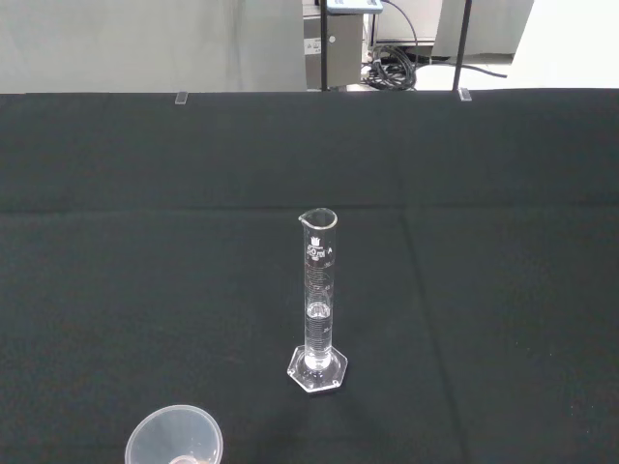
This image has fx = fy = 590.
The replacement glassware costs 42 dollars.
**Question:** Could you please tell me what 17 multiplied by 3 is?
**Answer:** 17 multiplied by 3 is 51.

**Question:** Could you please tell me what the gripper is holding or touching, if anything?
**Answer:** No gripper is visible in the photo, and nothing appears to be held.

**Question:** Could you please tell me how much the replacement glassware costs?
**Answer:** The replacement glassware costs 42 dollars.

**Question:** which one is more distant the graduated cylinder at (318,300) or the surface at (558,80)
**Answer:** The surface at (558,80).

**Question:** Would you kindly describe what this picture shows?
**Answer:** A clear graduated cylinder stands on a black cloth with a translucent round container near the bottom edge, and a grey box and coiled black cables are in the background.

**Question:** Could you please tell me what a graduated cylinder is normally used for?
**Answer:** Measuring liquid volumes

